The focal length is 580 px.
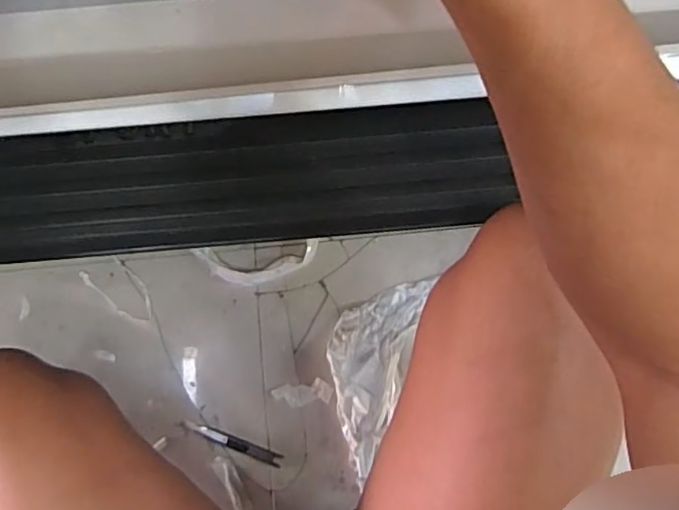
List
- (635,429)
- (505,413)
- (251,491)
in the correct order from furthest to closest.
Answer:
(251,491)
(505,413)
(635,429)

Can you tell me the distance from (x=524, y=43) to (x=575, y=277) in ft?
0.39

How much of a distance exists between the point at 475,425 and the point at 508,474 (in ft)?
0.14

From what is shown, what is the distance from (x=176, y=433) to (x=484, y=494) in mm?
548

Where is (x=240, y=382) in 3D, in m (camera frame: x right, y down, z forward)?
(-0.154, 0.197, 0.895)

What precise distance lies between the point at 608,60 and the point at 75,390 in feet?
2.04

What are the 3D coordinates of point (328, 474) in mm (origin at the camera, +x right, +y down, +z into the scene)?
(-18, 320, 851)

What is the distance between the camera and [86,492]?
0.56 m

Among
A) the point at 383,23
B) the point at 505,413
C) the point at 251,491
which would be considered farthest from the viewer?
the point at 251,491

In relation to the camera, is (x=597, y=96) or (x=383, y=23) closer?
(x=597, y=96)

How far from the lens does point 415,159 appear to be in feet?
1.76

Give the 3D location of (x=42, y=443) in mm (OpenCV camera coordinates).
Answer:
(-301, 191, 572)

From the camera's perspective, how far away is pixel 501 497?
0.45 metres

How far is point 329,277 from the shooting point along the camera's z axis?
36.56 inches

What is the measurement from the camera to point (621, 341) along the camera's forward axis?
28.7cm

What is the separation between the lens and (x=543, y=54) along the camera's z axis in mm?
211

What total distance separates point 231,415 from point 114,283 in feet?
0.92

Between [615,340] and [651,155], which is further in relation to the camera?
[615,340]

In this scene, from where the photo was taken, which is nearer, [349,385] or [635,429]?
[635,429]

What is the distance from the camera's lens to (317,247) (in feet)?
3.03

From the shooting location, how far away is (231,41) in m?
0.32

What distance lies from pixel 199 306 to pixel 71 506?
0.41 metres

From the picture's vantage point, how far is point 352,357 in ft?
2.89
